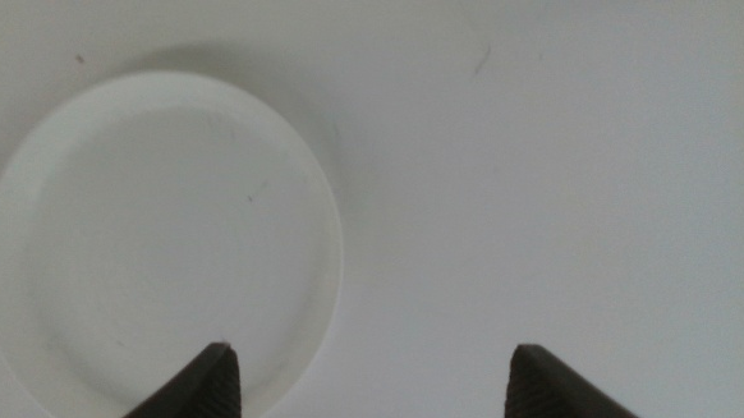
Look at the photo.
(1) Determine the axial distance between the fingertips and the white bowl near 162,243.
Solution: Roughly 6.8 inches
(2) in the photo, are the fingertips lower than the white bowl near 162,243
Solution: Yes
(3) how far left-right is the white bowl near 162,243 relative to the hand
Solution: Left by 3.8 inches
